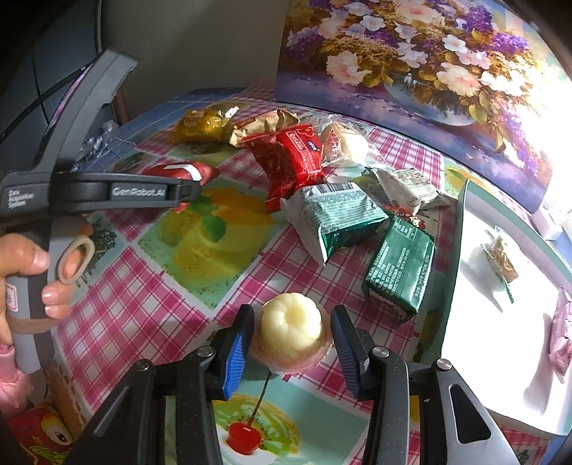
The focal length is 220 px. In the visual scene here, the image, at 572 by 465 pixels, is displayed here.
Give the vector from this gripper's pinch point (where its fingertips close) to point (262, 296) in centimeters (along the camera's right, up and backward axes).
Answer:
(-1.9, 0.6, -1.7)

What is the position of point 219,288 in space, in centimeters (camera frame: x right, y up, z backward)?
(-5.0, -2.6, -14.9)

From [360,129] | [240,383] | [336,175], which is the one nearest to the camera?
[240,383]

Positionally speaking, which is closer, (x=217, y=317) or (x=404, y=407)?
(x=404, y=407)

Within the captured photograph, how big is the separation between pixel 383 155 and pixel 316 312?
24.7cm

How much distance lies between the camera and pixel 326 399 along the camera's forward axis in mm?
106

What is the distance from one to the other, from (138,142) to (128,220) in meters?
0.27

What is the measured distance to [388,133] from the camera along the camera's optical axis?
30.4cm

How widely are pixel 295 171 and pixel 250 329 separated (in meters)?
0.13

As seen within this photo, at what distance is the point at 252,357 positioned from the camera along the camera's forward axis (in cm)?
12.2

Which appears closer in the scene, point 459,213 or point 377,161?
point 459,213

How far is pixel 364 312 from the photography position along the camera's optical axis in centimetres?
13.8

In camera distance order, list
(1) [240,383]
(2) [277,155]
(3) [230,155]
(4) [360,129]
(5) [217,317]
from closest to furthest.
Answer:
(1) [240,383], (5) [217,317], (2) [277,155], (3) [230,155], (4) [360,129]

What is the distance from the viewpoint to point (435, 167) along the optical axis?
0.25m

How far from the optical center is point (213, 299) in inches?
5.70

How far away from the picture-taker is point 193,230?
18.2 centimetres

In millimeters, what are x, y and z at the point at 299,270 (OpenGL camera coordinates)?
(7, -13, -158)

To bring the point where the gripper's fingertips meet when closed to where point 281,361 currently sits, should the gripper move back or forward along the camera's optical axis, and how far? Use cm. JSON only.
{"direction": "back", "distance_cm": 3.3}

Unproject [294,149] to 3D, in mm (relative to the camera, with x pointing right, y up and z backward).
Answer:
(4, 87, -174)

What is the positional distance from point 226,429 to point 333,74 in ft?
1.62

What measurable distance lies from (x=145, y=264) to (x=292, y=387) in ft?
0.50

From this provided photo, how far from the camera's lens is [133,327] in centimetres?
12.8

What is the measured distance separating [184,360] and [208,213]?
0.15m

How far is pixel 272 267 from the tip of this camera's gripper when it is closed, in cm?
4.2

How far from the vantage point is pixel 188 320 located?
135 mm

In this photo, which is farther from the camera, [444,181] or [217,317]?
[444,181]

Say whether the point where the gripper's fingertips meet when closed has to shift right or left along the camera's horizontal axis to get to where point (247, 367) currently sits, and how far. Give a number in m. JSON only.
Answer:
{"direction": "left", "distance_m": 0.026}
